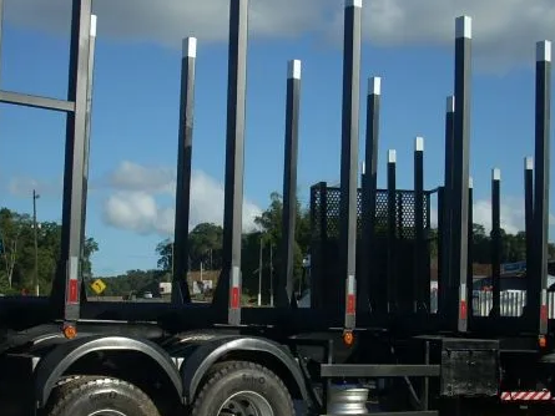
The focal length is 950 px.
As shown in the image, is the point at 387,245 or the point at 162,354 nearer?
the point at 162,354

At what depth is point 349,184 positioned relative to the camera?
8.92 meters

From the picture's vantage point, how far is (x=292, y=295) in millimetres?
9771

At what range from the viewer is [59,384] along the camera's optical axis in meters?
6.84

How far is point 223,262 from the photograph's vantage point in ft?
26.9

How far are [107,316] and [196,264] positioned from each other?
427 centimetres

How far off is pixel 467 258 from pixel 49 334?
4.55 metres

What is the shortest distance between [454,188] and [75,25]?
4227mm

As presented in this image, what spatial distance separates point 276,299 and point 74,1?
12.5ft

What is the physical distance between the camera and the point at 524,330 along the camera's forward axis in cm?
1023

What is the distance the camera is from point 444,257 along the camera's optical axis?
11431 mm

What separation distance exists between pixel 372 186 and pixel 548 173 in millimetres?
2596

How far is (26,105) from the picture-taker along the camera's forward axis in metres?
7.12

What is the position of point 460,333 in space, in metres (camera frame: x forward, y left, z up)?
(9.77, -1.89, -1.29)

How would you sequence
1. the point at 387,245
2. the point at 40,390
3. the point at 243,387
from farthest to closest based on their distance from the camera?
the point at 387,245 → the point at 243,387 → the point at 40,390

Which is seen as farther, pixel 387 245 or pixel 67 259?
pixel 387 245

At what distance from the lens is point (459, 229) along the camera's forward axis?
9.40 meters

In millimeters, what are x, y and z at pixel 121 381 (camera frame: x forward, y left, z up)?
(7070, 1176, -1311)

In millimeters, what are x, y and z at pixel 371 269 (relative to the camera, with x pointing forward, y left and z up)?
(12073, -1189, -787)

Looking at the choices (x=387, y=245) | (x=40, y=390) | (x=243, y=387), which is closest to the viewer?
(x=40, y=390)

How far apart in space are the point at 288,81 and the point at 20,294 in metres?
3.84

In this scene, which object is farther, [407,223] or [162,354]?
[407,223]

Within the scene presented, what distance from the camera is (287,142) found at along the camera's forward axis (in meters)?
10.3
